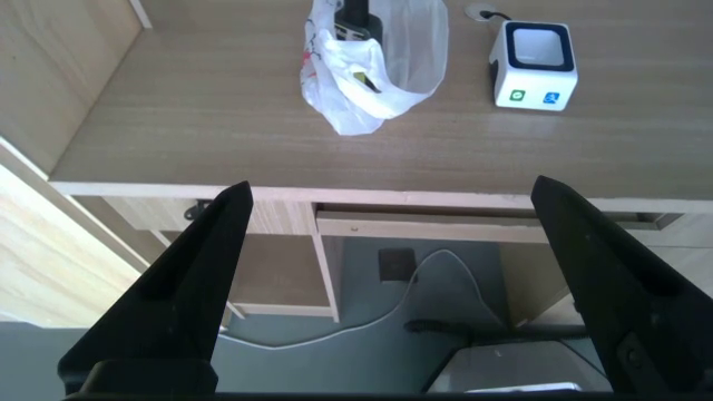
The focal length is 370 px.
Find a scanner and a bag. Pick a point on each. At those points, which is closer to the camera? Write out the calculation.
Scanner: pixel (535, 61), depth ≈ 47.8 cm
Bag: pixel (402, 67), depth ≈ 53.8 cm
Compare the depths: 47.8 < 53.8
Answer: scanner
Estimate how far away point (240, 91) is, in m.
0.53
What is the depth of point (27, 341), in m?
1.06
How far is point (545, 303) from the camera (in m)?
0.84
